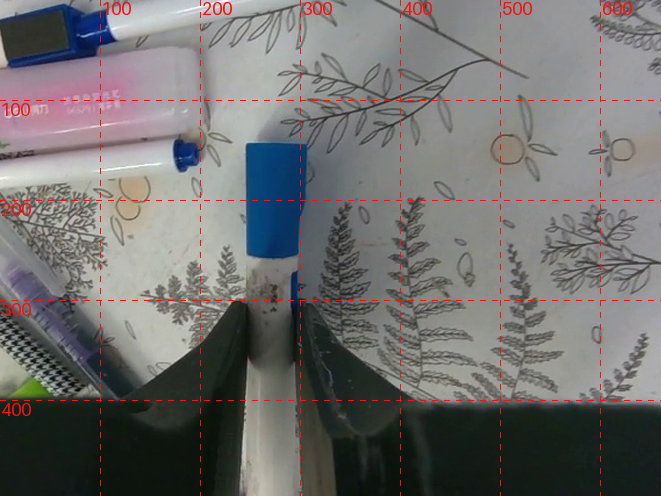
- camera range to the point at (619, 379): 15 cm
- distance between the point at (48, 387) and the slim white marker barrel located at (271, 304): 9 cm
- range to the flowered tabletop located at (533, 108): 14 cm
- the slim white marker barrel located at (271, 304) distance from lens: 14 cm
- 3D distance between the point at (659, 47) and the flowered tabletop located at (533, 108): 3 cm
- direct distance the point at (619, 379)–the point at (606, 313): 2 cm
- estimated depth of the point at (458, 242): 14 cm
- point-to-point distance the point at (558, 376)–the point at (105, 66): 15 cm
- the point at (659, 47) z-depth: 13 cm
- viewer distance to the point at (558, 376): 15 cm
